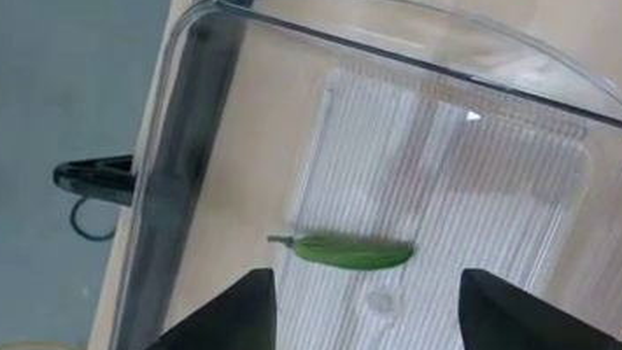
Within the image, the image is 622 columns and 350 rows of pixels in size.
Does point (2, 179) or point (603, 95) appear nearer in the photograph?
point (603, 95)

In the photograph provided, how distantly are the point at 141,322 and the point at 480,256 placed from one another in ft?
0.656

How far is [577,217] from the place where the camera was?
23.6 centimetres

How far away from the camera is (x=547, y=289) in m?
0.245

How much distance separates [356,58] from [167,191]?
0.404 ft

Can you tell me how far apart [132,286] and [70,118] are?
1.316 m

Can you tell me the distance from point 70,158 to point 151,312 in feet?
4.332

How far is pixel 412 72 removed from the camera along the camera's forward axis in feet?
0.842

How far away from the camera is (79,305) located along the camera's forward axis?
158.4cm

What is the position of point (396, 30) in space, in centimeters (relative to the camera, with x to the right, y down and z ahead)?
(3.9, -6.5, 25.8)

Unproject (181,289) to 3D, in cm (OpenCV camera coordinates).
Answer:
(-7.5, 6.6, 32.5)

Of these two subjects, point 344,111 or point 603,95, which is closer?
point 603,95

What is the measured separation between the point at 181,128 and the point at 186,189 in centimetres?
3.3

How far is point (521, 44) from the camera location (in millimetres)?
238

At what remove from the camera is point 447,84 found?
0.824ft

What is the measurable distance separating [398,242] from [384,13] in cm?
10.6

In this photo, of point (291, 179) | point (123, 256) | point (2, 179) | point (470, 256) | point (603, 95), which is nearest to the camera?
point (603, 95)

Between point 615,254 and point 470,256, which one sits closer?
point 615,254

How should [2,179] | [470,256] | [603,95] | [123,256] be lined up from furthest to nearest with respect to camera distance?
[2,179]
[123,256]
[470,256]
[603,95]

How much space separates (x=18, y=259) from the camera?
1.666m

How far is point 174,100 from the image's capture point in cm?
29.7

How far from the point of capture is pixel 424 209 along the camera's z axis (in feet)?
0.857

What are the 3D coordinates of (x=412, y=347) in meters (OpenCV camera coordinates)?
(0.050, 0.084, 0.273)
